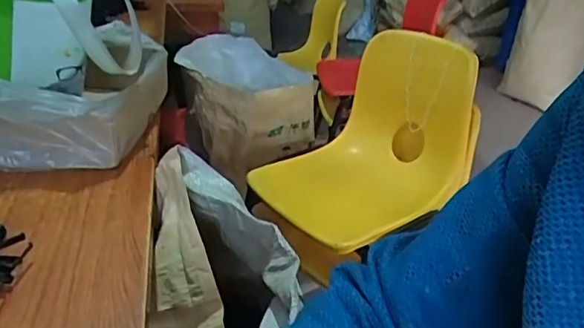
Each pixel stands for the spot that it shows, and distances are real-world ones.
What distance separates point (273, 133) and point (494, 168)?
3.224ft

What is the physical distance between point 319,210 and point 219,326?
54.4 cm

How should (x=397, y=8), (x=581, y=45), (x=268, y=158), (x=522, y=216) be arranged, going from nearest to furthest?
(x=522, y=216), (x=268, y=158), (x=581, y=45), (x=397, y=8)

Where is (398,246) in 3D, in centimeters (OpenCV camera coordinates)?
(7.3, 5.6, 35.8)

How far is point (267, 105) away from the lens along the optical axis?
120.5 cm

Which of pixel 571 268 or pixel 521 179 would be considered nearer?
pixel 571 268

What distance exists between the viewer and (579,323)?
0.21 meters

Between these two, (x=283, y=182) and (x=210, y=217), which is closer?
(x=210, y=217)

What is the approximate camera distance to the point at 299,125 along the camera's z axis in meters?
1.29

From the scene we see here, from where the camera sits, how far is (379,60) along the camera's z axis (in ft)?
3.63

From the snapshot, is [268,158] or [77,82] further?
[268,158]

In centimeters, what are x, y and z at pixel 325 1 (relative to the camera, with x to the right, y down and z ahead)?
(11.8, -56.8, 183.9)

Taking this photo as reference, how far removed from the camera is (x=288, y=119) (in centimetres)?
126.0

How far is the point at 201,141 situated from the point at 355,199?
0.42 metres

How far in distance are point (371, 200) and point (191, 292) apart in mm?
576

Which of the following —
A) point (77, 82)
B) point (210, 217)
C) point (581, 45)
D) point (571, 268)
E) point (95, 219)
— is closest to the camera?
point (571, 268)

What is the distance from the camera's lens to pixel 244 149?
126.0 centimetres

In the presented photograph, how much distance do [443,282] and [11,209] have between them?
1.666ft

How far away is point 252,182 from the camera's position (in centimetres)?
107.5

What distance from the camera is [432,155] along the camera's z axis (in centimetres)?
103.4

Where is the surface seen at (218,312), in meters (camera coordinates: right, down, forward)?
(-0.083, 0.167, 0.589)

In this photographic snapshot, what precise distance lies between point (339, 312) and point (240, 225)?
0.983 feet

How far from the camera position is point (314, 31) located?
1833mm
